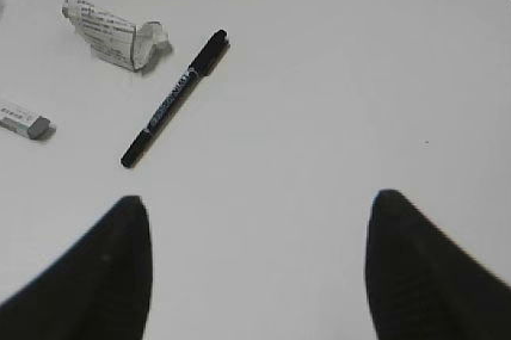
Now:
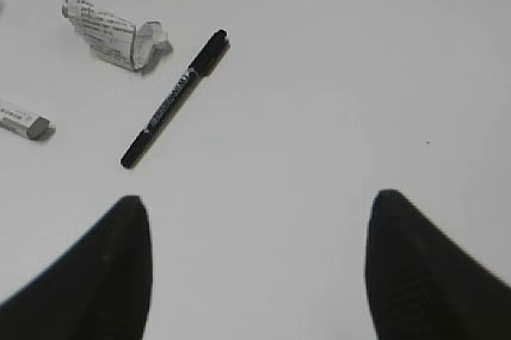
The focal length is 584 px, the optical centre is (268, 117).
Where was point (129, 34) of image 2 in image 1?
[129, 34]
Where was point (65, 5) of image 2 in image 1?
[65, 5]
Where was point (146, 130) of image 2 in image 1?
[146, 130]
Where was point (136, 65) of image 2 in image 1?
[136, 64]
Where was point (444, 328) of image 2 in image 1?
on the gripper
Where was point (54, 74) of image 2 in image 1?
[54, 74]
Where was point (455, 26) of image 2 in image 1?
[454, 27]
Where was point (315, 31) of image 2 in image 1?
[315, 31]
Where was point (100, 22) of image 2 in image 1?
[101, 22]
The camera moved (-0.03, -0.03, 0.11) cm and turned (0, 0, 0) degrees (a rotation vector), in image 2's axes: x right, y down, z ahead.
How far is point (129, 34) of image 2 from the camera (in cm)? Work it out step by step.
Same point in image 1: (129, 34)
Lens distortion: small
With the camera's turn undone = (129, 34) rotated by (0, 0, 0) degrees = (129, 34)
Parallax in x = 129 - 129 = 0 px, too small to triangulate
Depth by eye ~ 42.1 cm
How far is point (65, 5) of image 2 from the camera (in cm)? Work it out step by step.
Same point in image 1: (65, 5)
Lens distortion: small
With the camera's turn undone = (65, 5) rotated by (0, 0, 0) degrees = (65, 5)
Parallax in x = 65 - 65 = 0 px, too small to triangulate
Depth by eye ~ 43.0 cm
